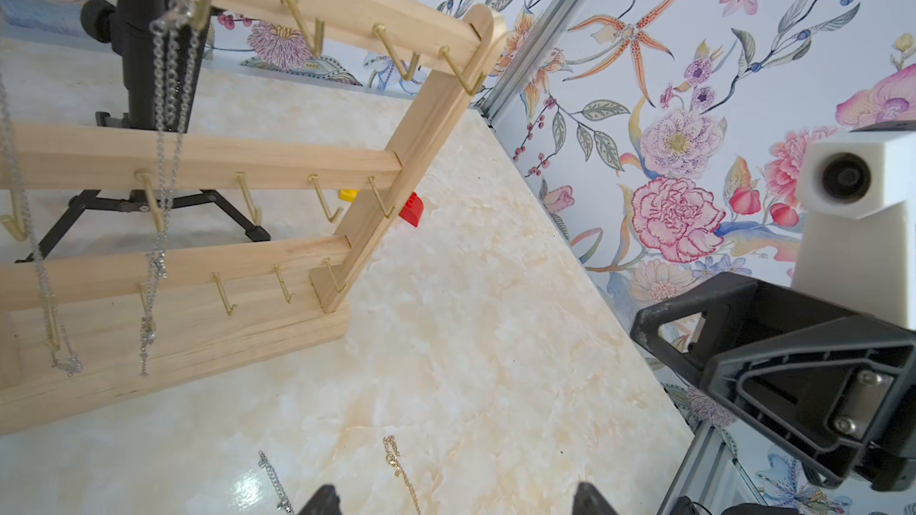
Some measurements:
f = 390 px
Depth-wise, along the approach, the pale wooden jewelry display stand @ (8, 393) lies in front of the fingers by 12 centimeters.
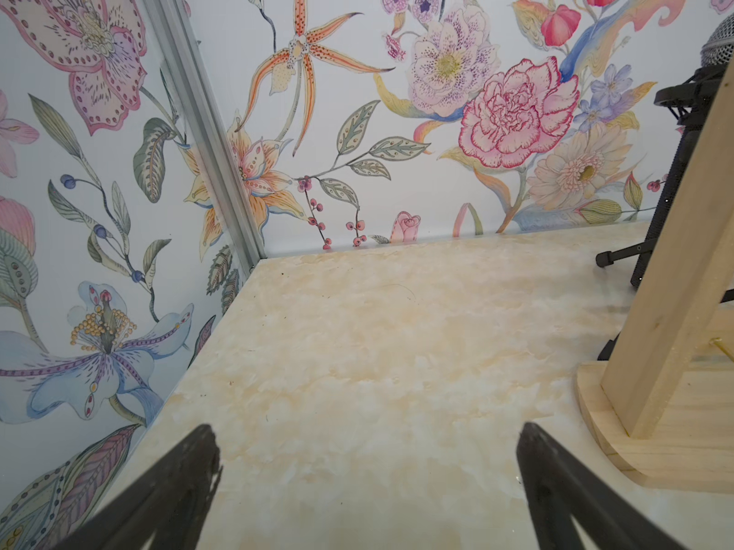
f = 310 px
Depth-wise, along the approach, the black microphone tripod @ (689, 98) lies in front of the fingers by 23 centimeters.
